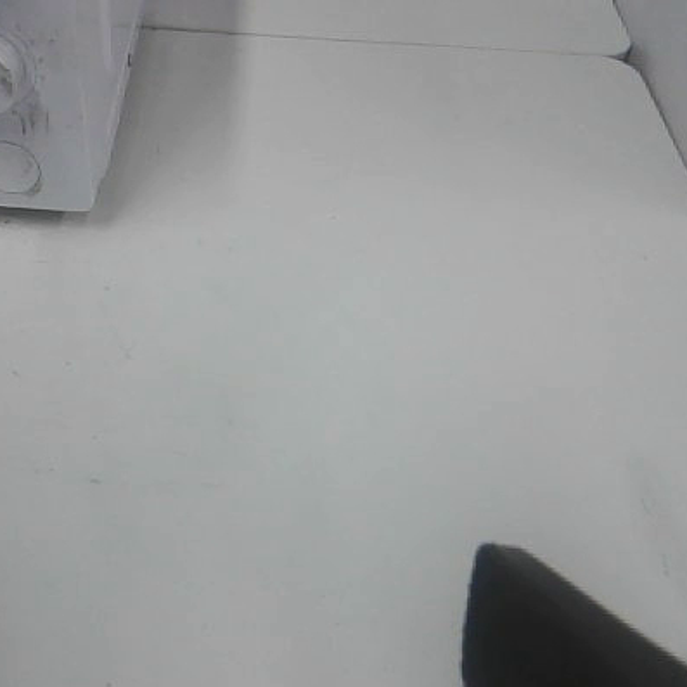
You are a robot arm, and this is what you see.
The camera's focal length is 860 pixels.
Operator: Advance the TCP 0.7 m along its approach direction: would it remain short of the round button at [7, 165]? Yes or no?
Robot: No.
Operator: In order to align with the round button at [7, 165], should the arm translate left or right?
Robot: left
